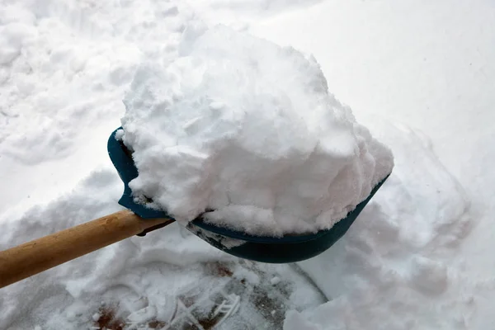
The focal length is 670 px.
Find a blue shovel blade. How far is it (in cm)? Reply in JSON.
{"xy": [233, 237], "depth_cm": 94.8}
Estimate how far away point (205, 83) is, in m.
0.95
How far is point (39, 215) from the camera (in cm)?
121.5
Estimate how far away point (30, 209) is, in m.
1.22
